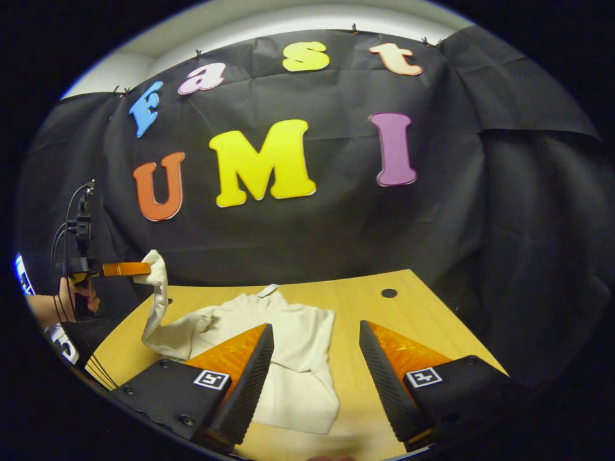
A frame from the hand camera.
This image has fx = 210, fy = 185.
Find the distance between the surface at (438, 132) and the camera. In m, please. Roughly is fine.
=> About 0.57 metres.
how far is the surface at (347, 103) from the surface at (468, 321) in real life
In m, please. Roughly is fine.
=> About 1.13 metres.
Estimate the distance between the camera and the surface at (468, 321). In m, please. Roughly is fine.
=> About 0.61 metres.
What distance separates the surface at (387, 107) from the camera in m? Roughly is fine.
=> About 0.57 metres.
Is the surface at (347, 103) less than 0.4 metres from the camera?
=> No.
Are the camera and the surface at (287, 357) less than 0.7 metres apart?
=> Yes.
Estimate the distance that separates the surface at (482, 299) and the surface at (356, 292). In m, please. Roughly is fine.
=> About 0.56 metres.
